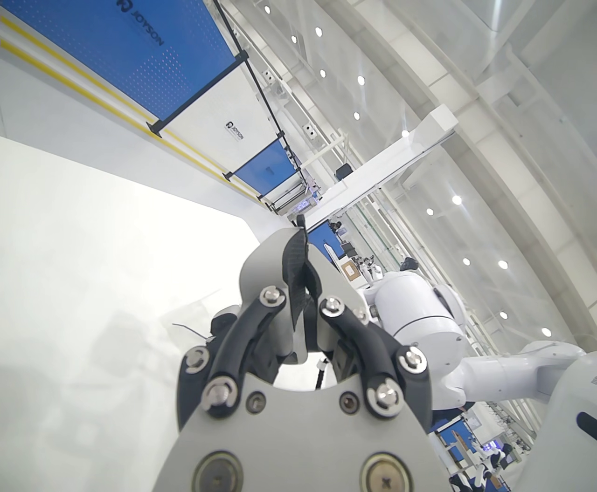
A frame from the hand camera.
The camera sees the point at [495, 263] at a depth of 4.47 m.
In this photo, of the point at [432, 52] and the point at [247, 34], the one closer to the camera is the point at [432, 52].
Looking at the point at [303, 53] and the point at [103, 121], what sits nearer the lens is the point at [103, 121].
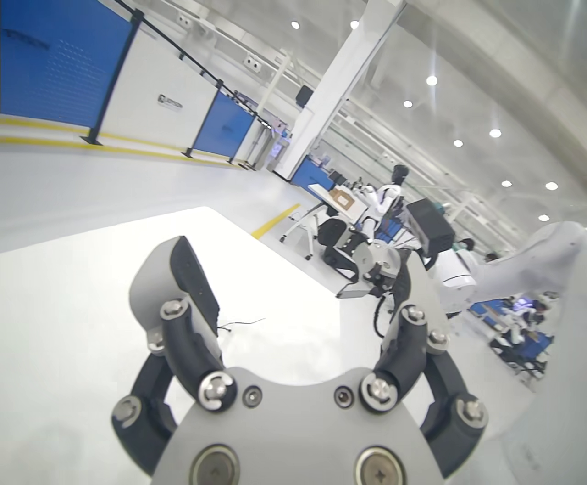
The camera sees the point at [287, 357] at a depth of 0.44 m.
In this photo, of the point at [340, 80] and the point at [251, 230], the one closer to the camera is the point at [251, 230].
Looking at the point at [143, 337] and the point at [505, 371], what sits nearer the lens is the point at [143, 337].
